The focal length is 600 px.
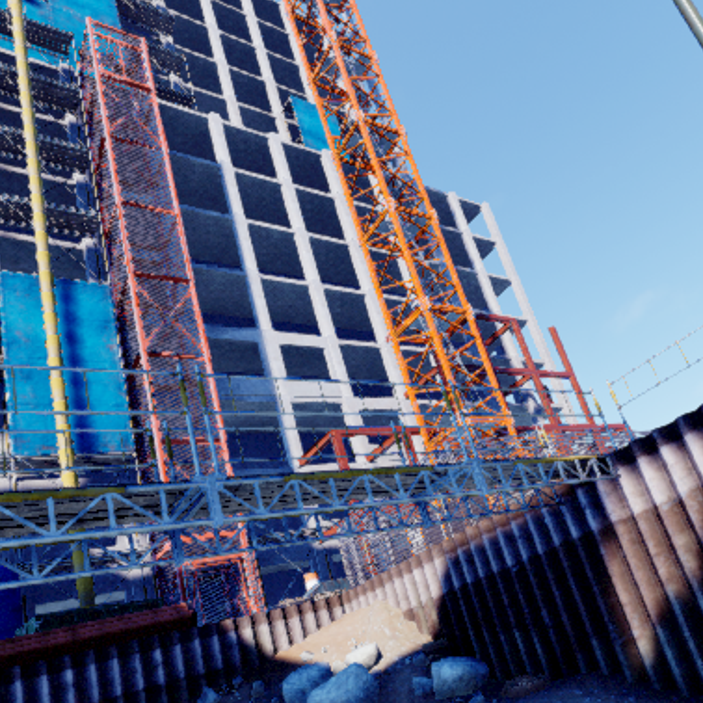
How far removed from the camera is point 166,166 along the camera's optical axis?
3272 cm

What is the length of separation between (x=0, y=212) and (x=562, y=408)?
3632 centimetres

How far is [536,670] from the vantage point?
1172 cm

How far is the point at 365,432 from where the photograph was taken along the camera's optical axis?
91.5 feet

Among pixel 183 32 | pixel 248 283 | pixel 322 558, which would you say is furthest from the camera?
pixel 183 32

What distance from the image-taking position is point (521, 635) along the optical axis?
12.1m

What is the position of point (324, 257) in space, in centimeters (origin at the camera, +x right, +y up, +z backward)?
(-152, 600, -4226)

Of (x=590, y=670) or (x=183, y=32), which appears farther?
(x=183, y=32)

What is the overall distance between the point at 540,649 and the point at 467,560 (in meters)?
2.79

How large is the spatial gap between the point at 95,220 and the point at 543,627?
27.3 metres

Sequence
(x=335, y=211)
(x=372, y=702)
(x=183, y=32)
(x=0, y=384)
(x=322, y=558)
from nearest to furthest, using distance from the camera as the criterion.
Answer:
(x=372, y=702) < (x=0, y=384) < (x=322, y=558) < (x=335, y=211) < (x=183, y=32)

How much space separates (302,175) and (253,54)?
1622 cm

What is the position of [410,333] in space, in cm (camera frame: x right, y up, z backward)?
(465, 108, -4552)

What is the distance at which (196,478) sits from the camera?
21.3 feet

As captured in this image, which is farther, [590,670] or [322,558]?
[322,558]

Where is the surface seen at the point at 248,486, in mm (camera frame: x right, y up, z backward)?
(-1204, -1655, -7194)

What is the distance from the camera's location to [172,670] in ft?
50.0

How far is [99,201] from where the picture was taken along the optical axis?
32.8 metres

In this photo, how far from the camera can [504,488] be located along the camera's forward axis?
873 centimetres

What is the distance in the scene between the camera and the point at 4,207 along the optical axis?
95.3ft

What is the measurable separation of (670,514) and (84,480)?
73.5ft

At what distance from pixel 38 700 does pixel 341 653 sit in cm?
715

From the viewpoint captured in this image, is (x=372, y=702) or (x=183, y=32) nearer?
(x=372, y=702)
